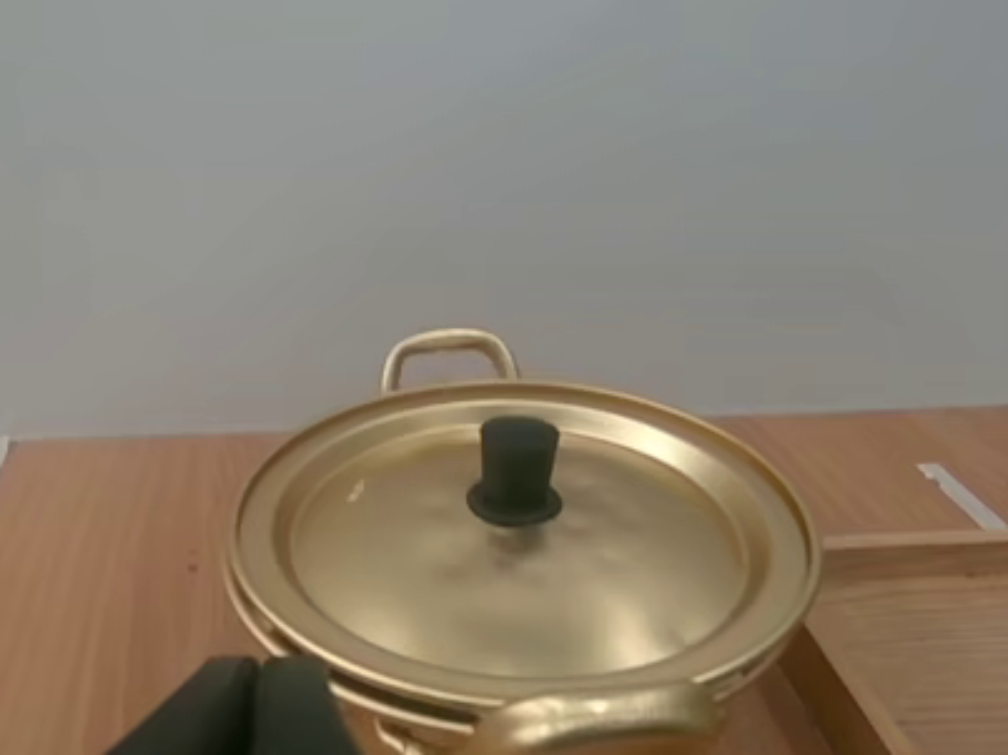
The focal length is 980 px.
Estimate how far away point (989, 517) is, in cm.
42.6
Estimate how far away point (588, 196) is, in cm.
44.6
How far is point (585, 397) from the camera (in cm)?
35.0
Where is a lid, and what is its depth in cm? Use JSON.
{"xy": [482, 545], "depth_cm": 27.5}
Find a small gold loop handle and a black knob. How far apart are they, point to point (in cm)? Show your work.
Small gold loop handle: pixel (440, 339), depth ≈ 36.7 cm
Black knob: pixel (510, 495), depth ≈ 28.3 cm
Offset in the image plane ≈ 5.9 cm
Depth offset = 36.7 − 28.3 = 8.4 cm
Distance = √(offset in the image plane² + depth offset²) = √(5.9² + 8.4²) = 10.3 cm
